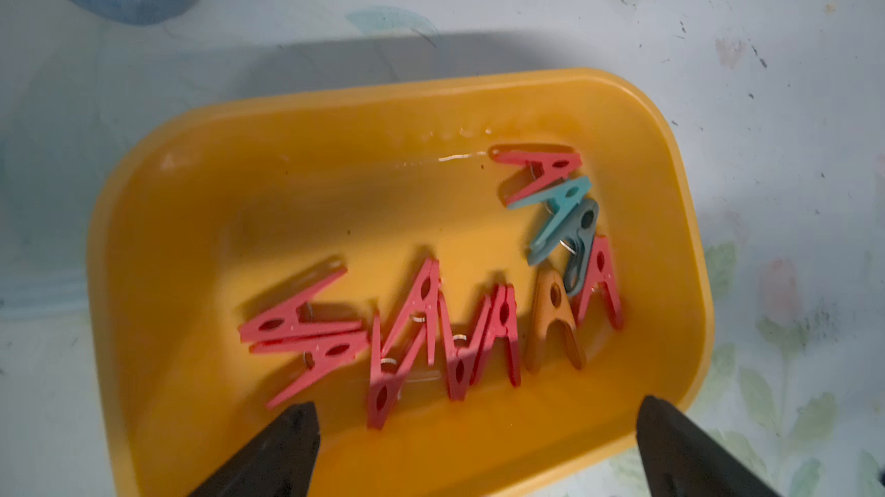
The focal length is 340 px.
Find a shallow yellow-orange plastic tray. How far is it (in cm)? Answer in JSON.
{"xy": [260, 189], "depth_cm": 18.1}
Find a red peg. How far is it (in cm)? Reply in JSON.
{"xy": [278, 323], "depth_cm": 17.7}
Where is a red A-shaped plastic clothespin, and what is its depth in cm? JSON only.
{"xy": [601, 262], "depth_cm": 22.1}
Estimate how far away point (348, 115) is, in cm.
14.8
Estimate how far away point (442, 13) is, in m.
0.221
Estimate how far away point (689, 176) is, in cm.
25.7
